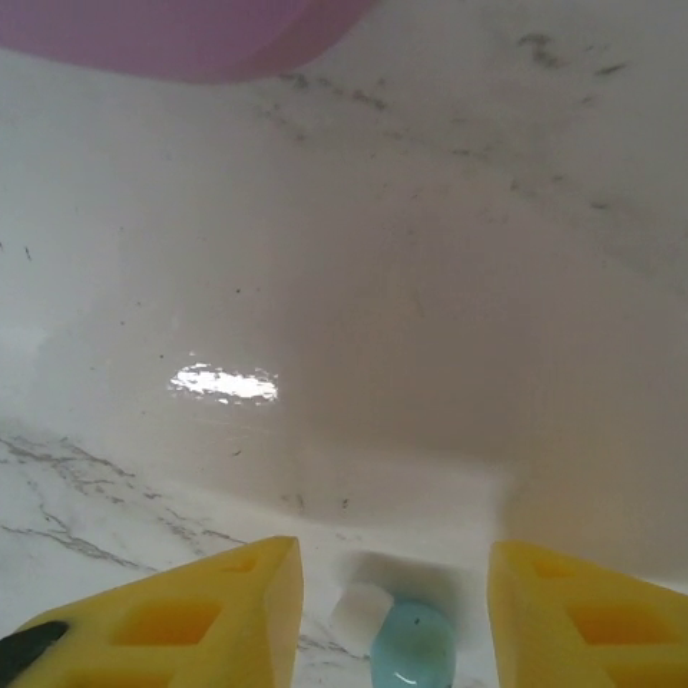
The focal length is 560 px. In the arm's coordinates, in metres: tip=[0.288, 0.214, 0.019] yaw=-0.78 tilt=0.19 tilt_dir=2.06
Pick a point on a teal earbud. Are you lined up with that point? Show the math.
Teal earbud: at (412, 648)
Where the gripper would land: (406, 536)
Offset right in the picture ≈ 0.002 m
Offset up in the picture ≈ -0.018 m
Picture right, in the arm's axes = (cos(yaw), sin(yaw)) = (cos(-0.78), sin(-0.78)) = (0.711, -0.703)
Picture up, in the arm's axes = (-sin(yaw), cos(yaw)) = (0.703, 0.711)
Move = offset right × picture right + offset up × picture up = 0.002 × (0.711, -0.703) + (-0.018) × (0.703, 0.711) = (-0.011, -0.014) m
Goal = tip + move = (0.288, 0.214) + (-0.011, -0.014) = (0.277, 0.200) m
Length of the move = √((-0.011)² + (-0.014)²) = 0.018 m
Lined up (within 0.02 m)? 0.018 < 0.02, so yes
